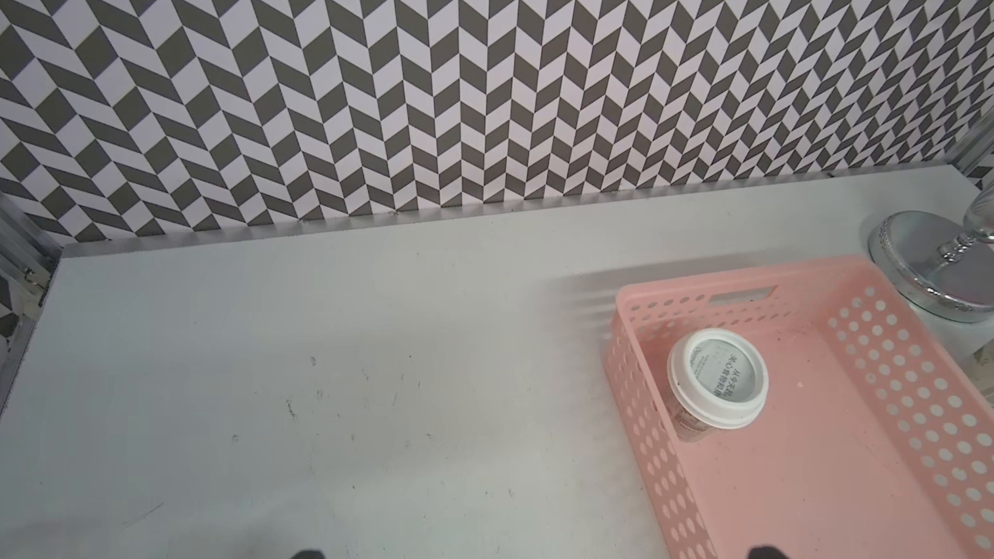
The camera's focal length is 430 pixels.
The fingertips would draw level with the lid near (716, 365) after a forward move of 21.2 centimeters.
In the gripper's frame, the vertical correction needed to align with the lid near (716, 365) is 9.3 centimeters down.
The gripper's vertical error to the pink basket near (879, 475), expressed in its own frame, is 19.5 centimeters down.
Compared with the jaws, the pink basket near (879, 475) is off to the right.
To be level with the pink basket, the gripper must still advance 20.8 centimeters.
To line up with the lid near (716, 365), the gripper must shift right.
